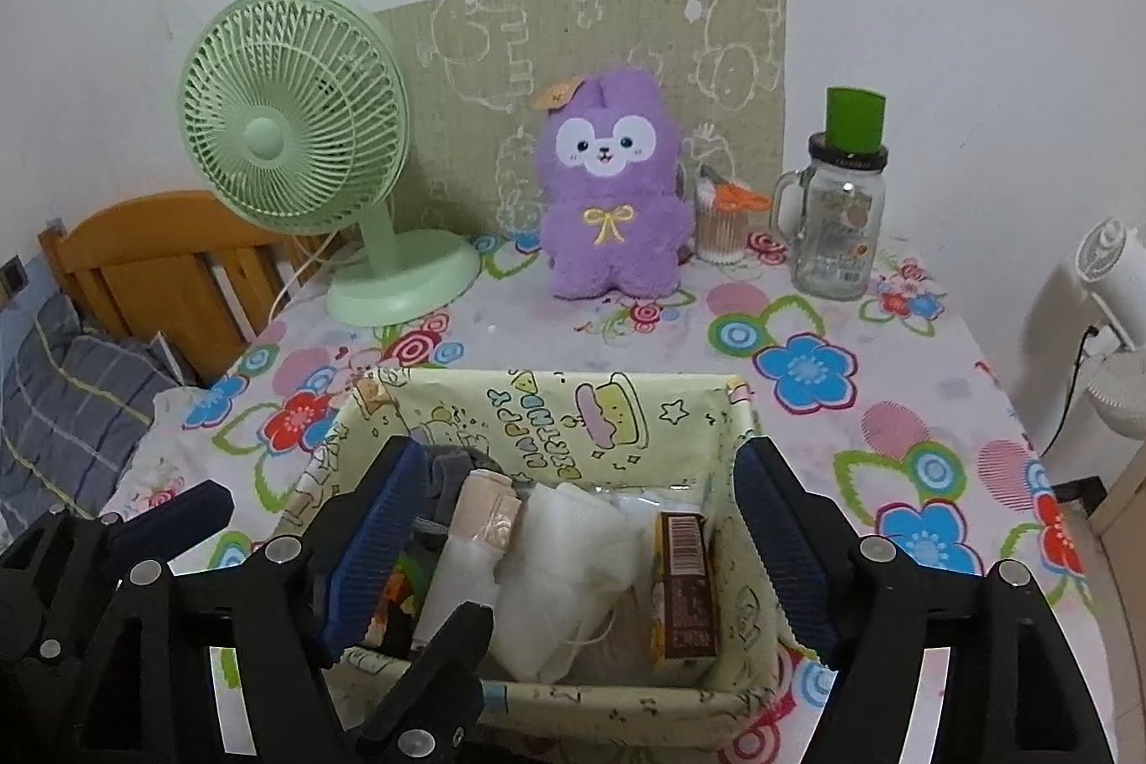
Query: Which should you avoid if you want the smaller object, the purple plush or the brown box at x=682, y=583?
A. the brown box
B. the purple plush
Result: B
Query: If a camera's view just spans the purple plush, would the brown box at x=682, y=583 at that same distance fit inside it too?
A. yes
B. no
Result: A
